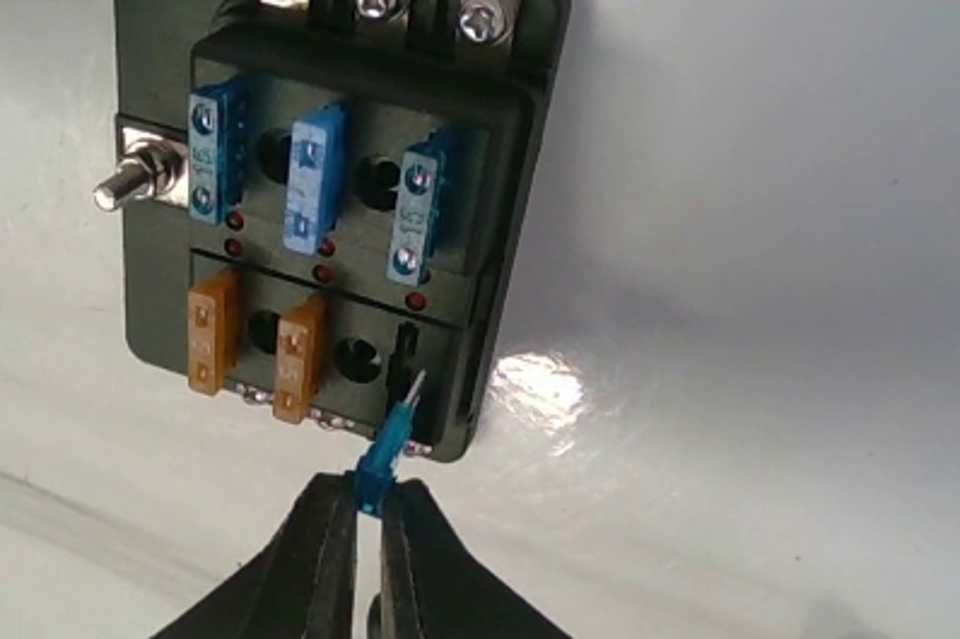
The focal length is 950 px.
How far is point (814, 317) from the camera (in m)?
0.139
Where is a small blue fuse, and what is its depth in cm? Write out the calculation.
Location: (423, 167)
Edge pixels: (403, 282), (433, 135)
Apparent size = √((433 − 403)² + (282 − 135)²) = 150 px
Physical size ≈ 2.1 cm
Distance = focal length × physical size ÷ apparent size = 950 × 2.1 ÷ 150 = 13.3 cm
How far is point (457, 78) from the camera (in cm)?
12.9
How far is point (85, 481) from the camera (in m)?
0.226
